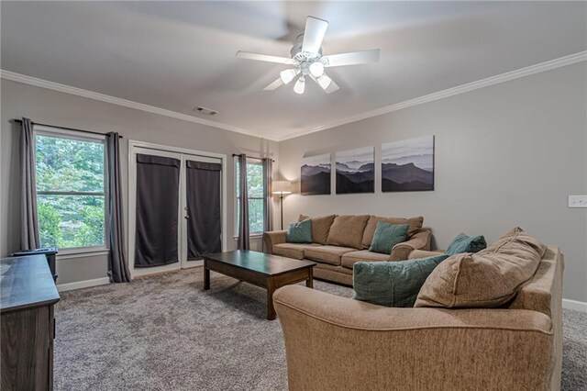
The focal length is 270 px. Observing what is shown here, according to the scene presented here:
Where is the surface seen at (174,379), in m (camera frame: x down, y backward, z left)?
(1.17, -1.71, 0.75)

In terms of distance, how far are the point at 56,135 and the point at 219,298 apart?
3004 mm

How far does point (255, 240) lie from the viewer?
561 cm

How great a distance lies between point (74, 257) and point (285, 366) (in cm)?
332

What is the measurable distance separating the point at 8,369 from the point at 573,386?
2.82 m

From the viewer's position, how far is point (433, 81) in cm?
336

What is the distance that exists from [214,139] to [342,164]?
2.43 metres

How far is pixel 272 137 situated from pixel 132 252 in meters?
3.47

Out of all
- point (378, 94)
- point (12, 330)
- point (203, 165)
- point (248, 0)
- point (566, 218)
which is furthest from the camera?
point (203, 165)

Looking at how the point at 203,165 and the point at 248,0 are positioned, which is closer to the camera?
the point at 248,0

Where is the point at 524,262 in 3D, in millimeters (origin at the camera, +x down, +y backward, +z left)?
(283, -1130, -967)

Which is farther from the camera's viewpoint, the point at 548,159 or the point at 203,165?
the point at 203,165

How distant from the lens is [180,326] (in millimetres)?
2434

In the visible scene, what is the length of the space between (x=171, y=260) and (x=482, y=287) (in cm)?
449

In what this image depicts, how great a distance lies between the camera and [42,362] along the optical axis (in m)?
1.04

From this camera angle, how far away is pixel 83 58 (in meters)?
2.83

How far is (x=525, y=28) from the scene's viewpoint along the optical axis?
7.72 ft

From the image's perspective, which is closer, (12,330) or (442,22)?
(12,330)

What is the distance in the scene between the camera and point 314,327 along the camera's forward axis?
1100 mm

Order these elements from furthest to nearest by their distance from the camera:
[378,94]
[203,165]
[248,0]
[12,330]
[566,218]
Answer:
[203,165] > [378,94] > [566,218] > [248,0] > [12,330]

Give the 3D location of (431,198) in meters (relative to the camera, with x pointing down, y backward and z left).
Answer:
(0.05, -3.78, -1.94)

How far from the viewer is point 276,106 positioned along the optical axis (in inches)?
166

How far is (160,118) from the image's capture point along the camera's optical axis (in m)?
4.38
